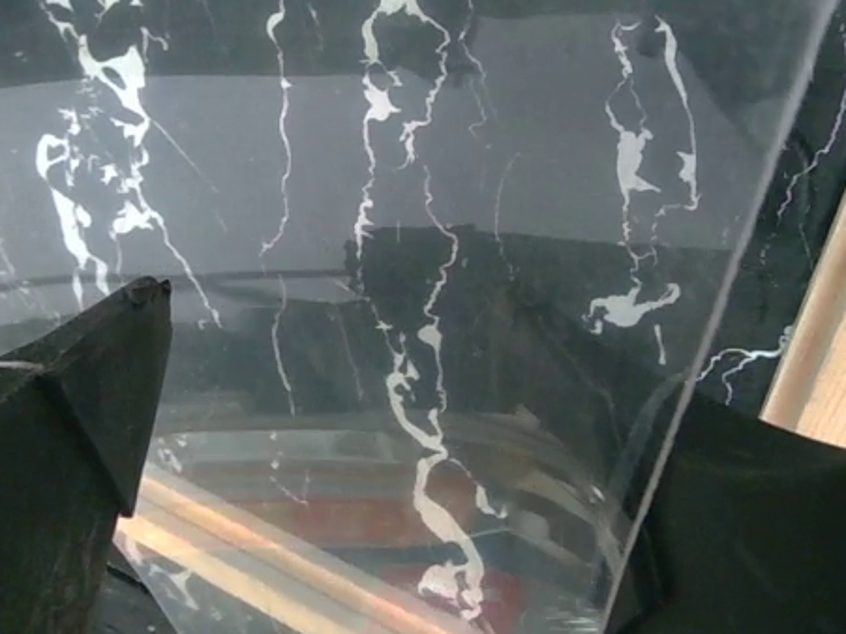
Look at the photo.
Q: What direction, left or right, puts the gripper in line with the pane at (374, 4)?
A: right
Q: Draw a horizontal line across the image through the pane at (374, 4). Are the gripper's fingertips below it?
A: yes
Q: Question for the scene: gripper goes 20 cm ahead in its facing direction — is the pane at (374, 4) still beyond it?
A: no
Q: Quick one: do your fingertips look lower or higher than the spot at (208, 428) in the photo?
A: higher
